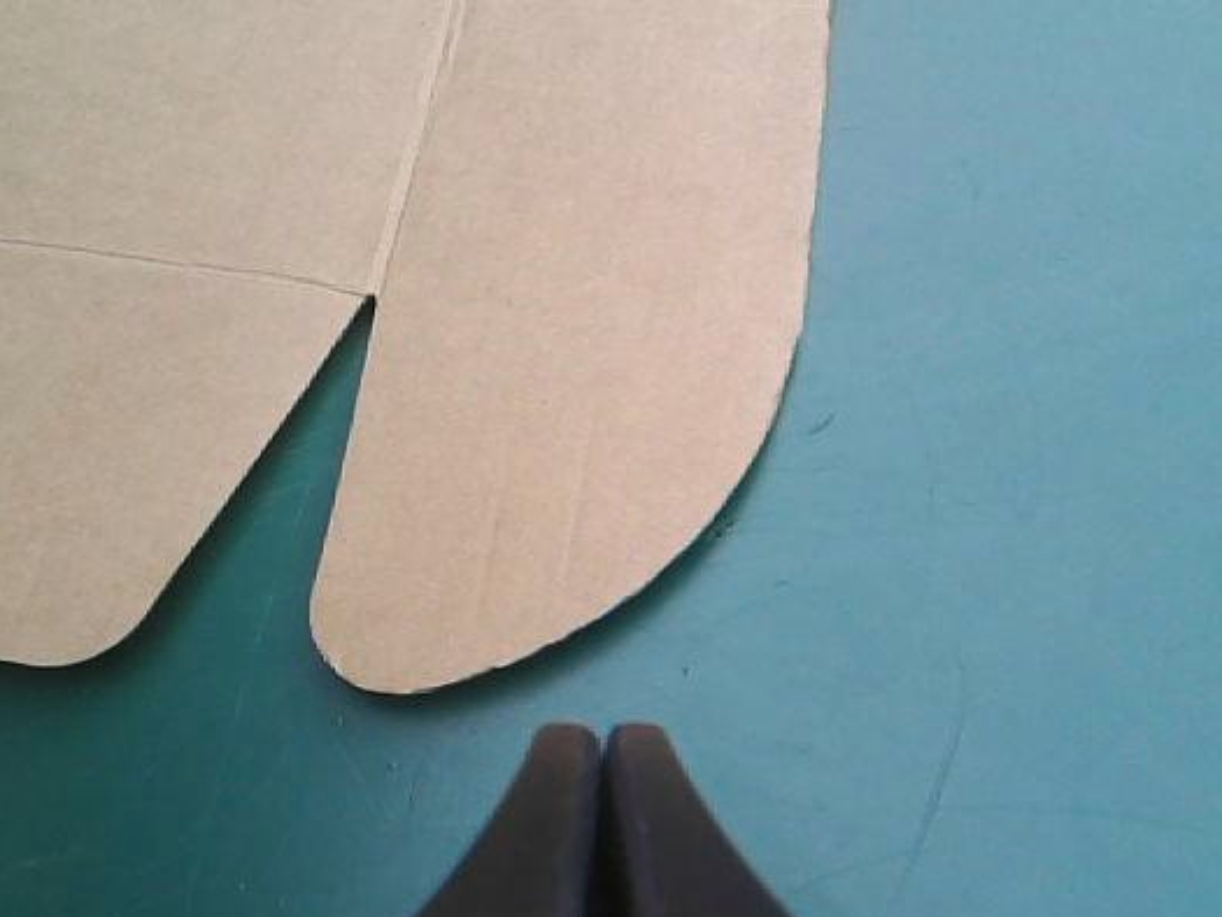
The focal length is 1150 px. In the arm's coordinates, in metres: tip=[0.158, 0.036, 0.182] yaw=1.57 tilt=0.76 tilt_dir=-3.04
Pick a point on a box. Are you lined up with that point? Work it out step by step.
Box: pixel (543, 350)
Where the gripper would land if lowered straight down: (638, 885)
Gap right in the image ≈ -0.022 m
Gap up in the image ≈ 0.116 m
Image right, in the arm's axes = (cos(yaw), sin(yaw)) = (cos(1.57), sin(1.57)) = (0.001, 1.000)
Image up, in the arm's axes = (-sin(yaw), cos(yaw)) = (-1.000, 0.001)
Move = gap right × image right + gap up × image up = -0.022 × (0.001, 1.000) + 0.116 × (-1.000, 0.001) = (-0.116, -0.022) m
Goal = tip + move = (0.158, 0.036) + (-0.116, -0.022) = (0.042, 0.014) m
Distance to move = √((-0.116)² + (-0.022)²) = 0.118 m
Lined up (within 0.02 m)? 0.118 ≥ 0.02, so no
